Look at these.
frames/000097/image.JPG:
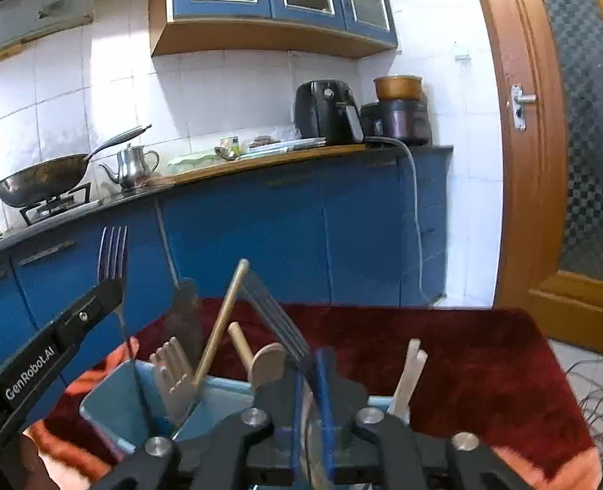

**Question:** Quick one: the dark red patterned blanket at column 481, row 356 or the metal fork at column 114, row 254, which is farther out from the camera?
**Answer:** The dark red patterned blanket.

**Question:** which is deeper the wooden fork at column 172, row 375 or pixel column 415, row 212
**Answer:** Pixel column 415, row 212.

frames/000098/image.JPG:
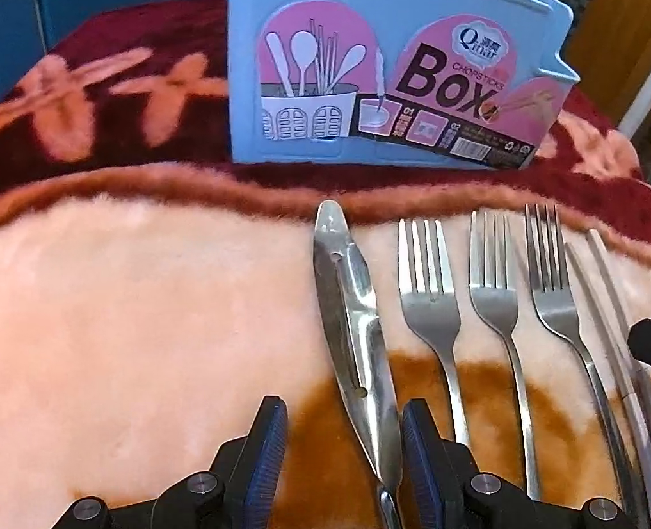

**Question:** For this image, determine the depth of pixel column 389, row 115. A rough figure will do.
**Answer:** About 7 inches.

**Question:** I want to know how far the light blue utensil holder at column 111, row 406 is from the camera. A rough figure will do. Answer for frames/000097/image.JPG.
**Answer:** About 7 inches.

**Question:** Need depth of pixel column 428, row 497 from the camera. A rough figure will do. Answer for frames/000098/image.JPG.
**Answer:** About 3 inches.

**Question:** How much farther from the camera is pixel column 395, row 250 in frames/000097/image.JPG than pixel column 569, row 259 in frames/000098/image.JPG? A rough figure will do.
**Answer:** 40 inches.

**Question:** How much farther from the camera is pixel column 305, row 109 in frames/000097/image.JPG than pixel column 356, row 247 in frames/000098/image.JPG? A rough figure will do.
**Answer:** 39 inches.

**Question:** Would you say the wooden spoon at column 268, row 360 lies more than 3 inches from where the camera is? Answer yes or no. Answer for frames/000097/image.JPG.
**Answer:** Yes.

